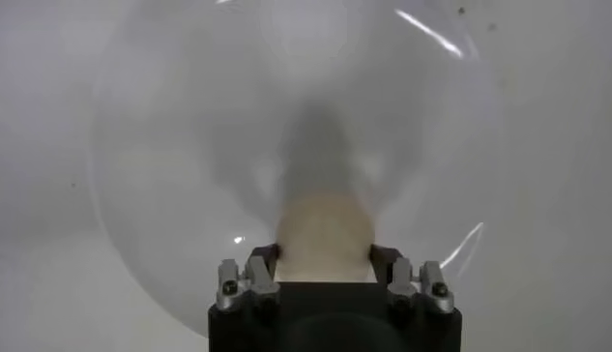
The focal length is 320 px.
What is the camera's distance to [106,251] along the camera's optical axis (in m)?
0.25

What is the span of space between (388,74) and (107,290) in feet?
0.95

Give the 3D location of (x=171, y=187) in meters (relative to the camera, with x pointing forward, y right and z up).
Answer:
(0.255, -0.108, -0.009)

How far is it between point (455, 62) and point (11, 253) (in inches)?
15.52

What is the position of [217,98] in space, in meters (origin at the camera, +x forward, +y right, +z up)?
(0.254, -0.071, 0.062)

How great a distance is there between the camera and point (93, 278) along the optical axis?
253mm

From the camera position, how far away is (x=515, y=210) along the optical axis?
0.930 ft

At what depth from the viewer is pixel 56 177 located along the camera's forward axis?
0.25 m

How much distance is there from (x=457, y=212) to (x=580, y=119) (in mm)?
147

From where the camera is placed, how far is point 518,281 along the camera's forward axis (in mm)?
286

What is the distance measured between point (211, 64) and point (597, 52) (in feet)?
1.13

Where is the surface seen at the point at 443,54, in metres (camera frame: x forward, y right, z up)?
(0.268, 0.117, 0.104)

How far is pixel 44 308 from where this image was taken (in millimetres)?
251

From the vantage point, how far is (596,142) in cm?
29.0

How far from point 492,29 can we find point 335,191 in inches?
7.90

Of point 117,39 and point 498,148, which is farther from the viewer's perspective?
point 498,148

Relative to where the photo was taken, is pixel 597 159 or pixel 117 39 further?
pixel 597 159

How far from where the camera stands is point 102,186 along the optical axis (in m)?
0.25

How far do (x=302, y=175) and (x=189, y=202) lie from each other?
3.71 inches

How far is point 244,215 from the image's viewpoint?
261 mm
